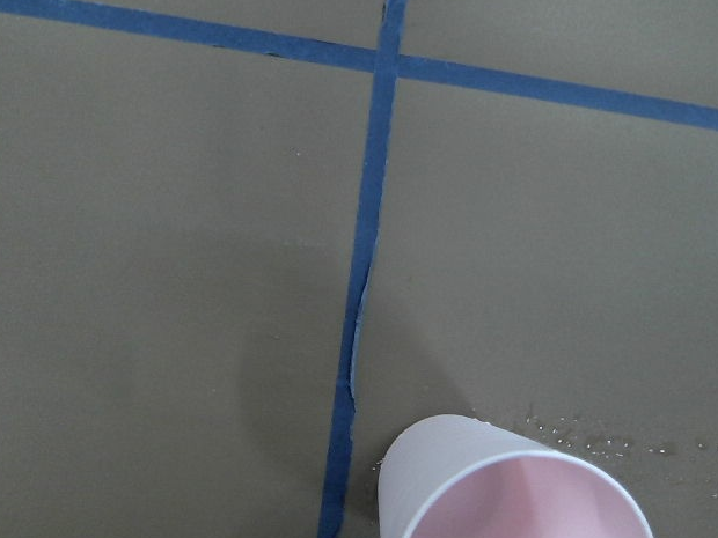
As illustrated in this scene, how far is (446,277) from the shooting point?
23.1 centimetres

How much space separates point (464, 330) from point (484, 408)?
0.04 metres

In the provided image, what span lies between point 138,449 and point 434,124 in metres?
0.18

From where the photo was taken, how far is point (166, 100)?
0.22 m

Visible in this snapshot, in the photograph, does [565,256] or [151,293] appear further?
[565,256]

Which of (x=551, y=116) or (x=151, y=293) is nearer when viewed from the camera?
(x=151, y=293)

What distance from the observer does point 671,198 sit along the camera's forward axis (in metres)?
0.24

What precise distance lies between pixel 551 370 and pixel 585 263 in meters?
0.05

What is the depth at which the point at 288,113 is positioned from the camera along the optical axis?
0.742 ft

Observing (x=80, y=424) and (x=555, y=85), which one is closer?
(x=80, y=424)

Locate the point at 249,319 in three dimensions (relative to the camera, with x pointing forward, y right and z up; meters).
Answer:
(0.222, -0.045, -0.021)

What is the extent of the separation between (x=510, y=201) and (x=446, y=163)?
3.3 cm

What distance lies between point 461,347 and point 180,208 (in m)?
0.13

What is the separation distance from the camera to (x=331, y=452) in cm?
22.4

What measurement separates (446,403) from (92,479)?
147 mm

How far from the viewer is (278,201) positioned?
0.22 metres

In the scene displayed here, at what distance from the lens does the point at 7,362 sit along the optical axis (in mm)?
210

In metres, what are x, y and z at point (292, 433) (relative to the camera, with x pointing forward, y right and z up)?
(0.222, -0.027, -0.068)

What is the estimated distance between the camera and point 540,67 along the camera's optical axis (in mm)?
240

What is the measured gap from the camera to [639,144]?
24.3cm

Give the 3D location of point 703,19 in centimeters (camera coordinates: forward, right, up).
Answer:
(24.9, 16.0, 11.6)
